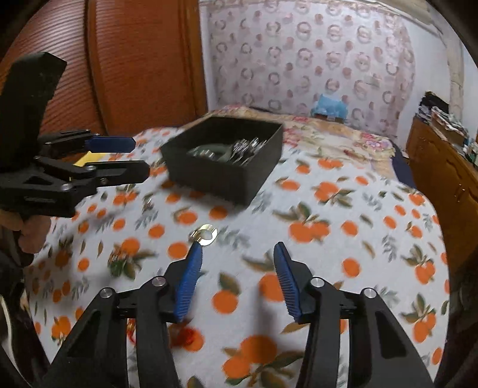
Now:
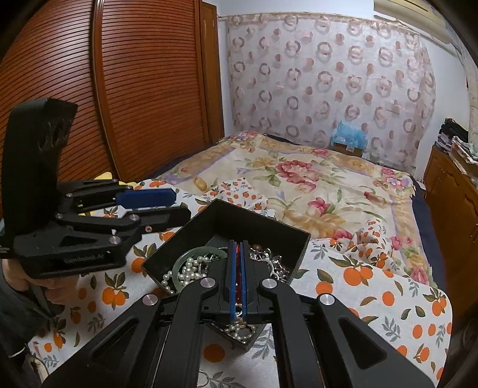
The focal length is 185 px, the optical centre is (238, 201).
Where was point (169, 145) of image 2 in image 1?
[158, 118]
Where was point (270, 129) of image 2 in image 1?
[253, 104]
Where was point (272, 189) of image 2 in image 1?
hidden
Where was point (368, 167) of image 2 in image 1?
[347, 131]
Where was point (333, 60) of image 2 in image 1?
[313, 38]
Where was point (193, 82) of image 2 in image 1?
[179, 61]
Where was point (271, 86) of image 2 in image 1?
[252, 64]
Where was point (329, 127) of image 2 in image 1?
[310, 100]
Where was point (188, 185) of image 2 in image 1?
hidden
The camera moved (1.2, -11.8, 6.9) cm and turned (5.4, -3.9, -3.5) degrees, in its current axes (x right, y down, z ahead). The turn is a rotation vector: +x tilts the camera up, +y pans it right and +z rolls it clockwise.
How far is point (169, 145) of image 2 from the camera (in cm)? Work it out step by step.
Match in image 1: (158, 118)
Lens distortion: too large to triangulate
Depth by eye ≈ 102.8 cm
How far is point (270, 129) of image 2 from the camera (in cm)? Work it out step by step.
Match in image 1: (253, 104)
Lens distortion: too large to triangulate
Depth by eye ≈ 198.7 cm
